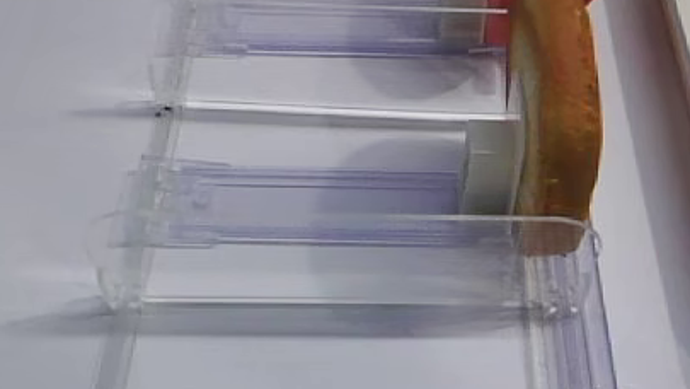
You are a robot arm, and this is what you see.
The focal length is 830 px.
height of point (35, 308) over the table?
0 centimetres.
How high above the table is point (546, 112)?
8 centimetres.
